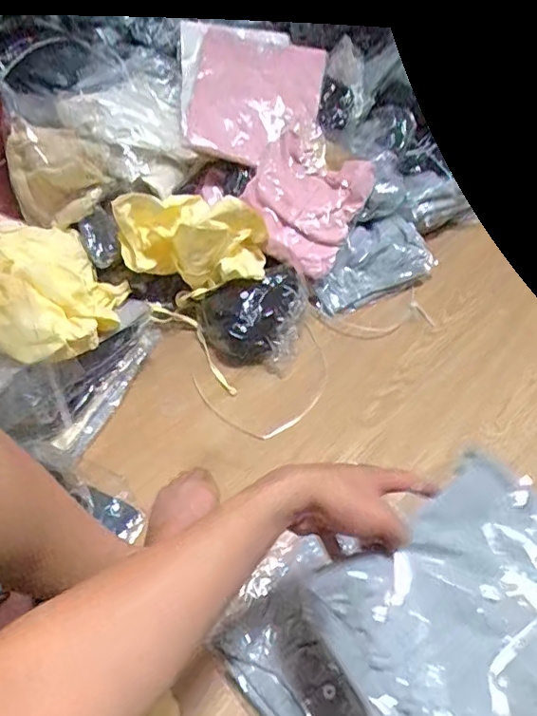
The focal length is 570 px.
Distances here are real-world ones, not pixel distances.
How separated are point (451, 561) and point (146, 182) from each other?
2.331 ft

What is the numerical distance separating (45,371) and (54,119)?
0.375 metres

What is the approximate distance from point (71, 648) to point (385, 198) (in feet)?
2.593

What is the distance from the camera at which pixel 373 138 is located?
3.431 ft

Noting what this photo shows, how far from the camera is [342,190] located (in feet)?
2.970

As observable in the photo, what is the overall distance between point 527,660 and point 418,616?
90 millimetres

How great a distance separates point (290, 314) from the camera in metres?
0.831

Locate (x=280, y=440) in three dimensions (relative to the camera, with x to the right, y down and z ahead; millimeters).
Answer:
(16, 110, 759)

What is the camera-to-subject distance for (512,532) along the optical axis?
52.0cm

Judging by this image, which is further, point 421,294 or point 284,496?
point 421,294

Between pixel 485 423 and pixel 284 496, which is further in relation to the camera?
pixel 485 423

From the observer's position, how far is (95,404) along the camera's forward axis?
2.614ft

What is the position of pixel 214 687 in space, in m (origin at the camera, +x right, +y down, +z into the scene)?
(-0.054, 0.332, 0.570)

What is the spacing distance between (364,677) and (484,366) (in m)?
0.500

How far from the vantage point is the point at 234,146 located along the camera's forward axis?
3.117 feet

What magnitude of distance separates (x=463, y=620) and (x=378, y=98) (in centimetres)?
86.6

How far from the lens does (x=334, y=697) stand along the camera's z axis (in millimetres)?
536

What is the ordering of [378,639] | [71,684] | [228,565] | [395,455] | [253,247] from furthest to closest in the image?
[253,247]
[395,455]
[378,639]
[228,565]
[71,684]

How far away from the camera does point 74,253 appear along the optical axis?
84.2 centimetres

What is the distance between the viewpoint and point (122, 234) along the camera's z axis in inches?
32.50

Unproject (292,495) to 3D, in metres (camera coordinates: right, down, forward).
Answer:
(0.018, 0.101, 0.416)

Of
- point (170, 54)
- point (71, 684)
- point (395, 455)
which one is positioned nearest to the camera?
point (71, 684)
